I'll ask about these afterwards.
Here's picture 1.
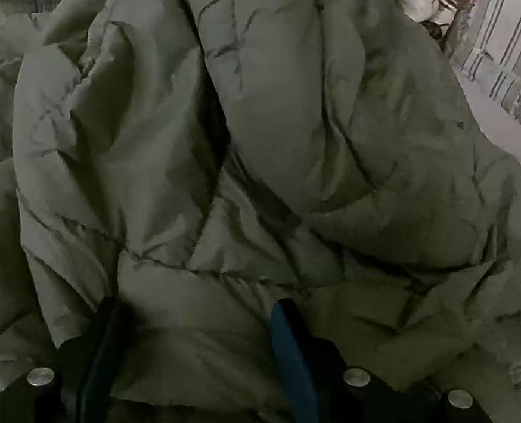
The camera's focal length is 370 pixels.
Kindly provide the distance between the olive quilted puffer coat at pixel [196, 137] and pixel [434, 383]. around 13.1 centimeters
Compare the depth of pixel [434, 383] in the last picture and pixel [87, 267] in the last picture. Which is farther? pixel [434, 383] in the last picture
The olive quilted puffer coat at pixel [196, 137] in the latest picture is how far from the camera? around 11.0 centimeters
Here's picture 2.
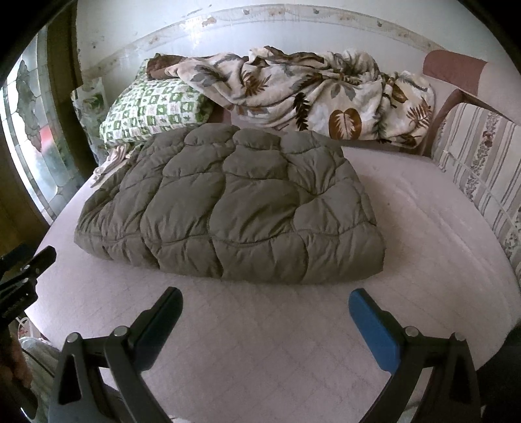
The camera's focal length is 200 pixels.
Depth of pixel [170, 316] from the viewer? around 8.9 centimeters
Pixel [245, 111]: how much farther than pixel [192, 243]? around 33.1 centimeters
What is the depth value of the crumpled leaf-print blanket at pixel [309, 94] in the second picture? around 53.0 centimeters
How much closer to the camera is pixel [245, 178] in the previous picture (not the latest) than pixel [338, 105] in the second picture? 40.8 centimeters
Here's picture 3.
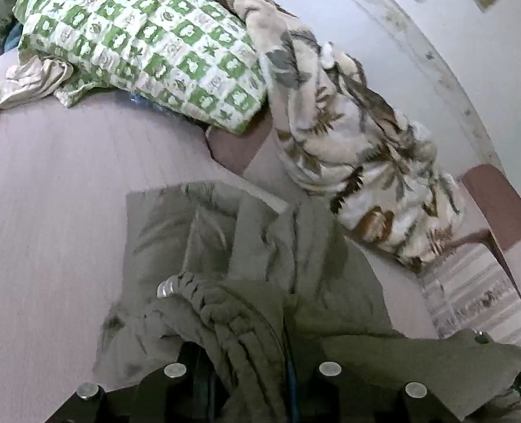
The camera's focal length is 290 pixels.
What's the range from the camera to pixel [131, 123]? around 46.7 centimeters
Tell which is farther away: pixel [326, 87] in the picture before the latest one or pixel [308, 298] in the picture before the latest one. pixel [326, 87] in the picture before the latest one
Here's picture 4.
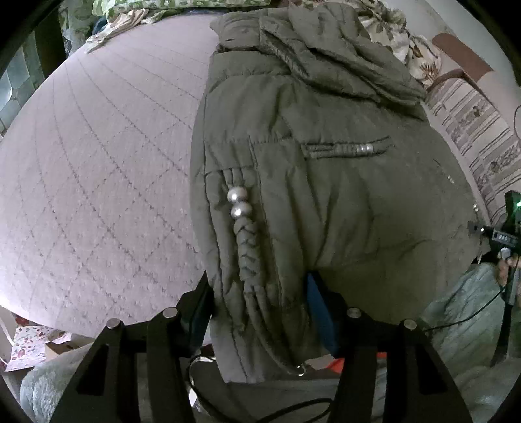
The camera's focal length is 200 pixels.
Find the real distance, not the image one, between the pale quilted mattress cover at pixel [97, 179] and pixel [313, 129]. around 17.5 centimeters
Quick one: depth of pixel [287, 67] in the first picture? around 9.9 centimeters
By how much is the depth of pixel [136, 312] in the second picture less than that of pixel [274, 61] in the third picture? 23.4 centimeters
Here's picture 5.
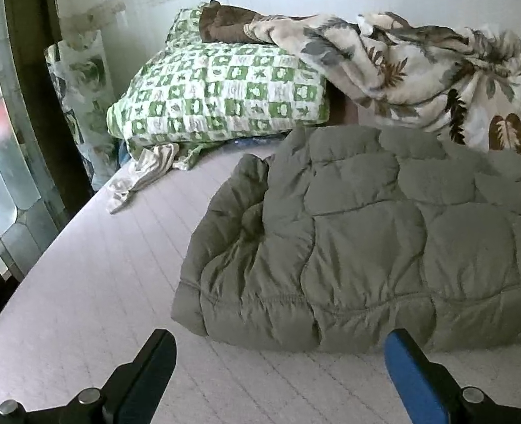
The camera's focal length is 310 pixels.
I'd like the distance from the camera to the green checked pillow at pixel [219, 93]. around 61.6 centimeters
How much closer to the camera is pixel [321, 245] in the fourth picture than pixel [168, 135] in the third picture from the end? 40.3 centimeters
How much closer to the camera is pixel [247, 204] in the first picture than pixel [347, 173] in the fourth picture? 2.2 centimeters
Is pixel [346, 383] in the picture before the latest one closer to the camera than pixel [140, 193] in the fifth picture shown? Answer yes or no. yes
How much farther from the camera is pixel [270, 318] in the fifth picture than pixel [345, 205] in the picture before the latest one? 10.5 centimeters
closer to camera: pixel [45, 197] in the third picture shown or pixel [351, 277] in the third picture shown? pixel [45, 197] in the third picture shown
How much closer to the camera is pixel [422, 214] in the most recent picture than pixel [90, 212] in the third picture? 6.9 centimeters
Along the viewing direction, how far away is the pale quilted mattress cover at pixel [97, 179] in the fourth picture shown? around 11.5 centimeters
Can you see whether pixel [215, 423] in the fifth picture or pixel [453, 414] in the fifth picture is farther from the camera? pixel [215, 423] in the fifth picture
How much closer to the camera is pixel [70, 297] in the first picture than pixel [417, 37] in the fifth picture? 54.3 centimeters
